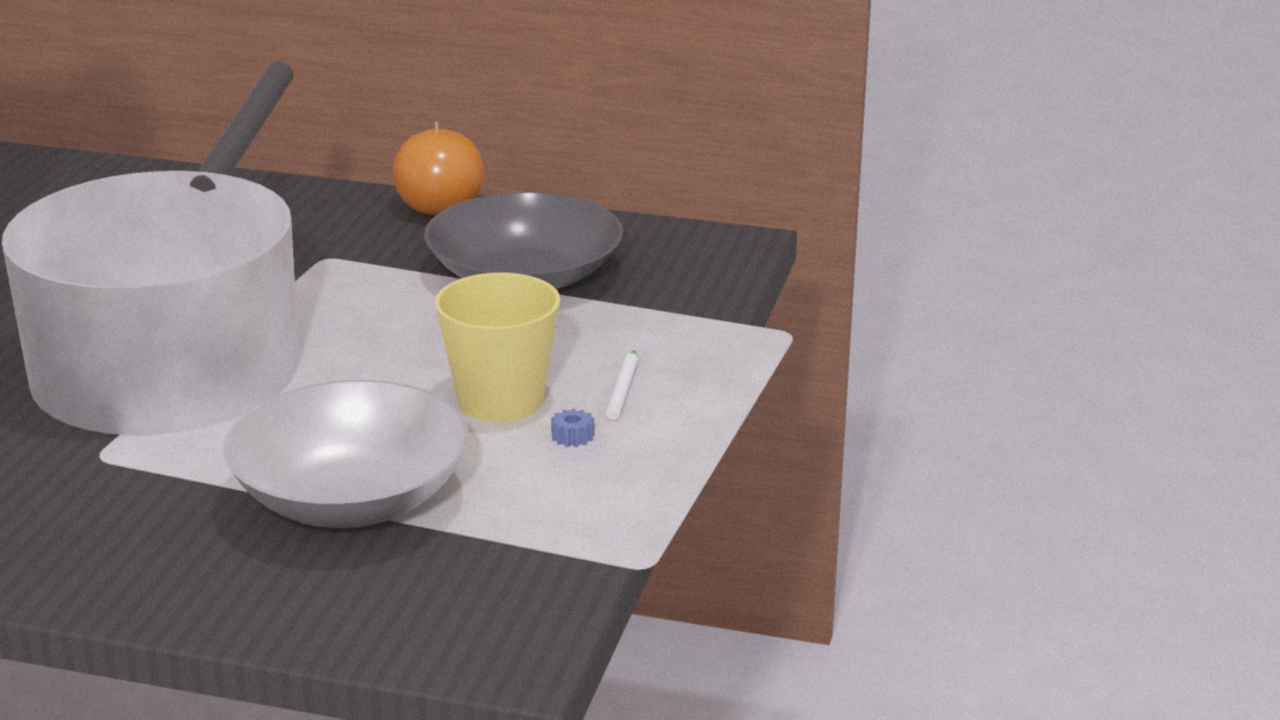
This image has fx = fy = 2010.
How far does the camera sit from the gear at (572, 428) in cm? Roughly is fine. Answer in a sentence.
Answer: The camera sees the gear at (572, 428) at a depth of 138 cm.
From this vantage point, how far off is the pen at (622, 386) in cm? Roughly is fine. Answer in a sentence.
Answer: Looking through the camera, the pen at (622, 386) is about 144 cm away.
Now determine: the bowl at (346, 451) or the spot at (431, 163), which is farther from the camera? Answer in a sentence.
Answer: Of the two, the bowl at (346, 451) and the spot at (431, 163), the farther is the spot at (431, 163).
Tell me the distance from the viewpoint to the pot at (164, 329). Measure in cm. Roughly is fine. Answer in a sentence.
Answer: The camera is separated from the pot at (164, 329) by 136 cm.
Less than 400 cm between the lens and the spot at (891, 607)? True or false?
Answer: true
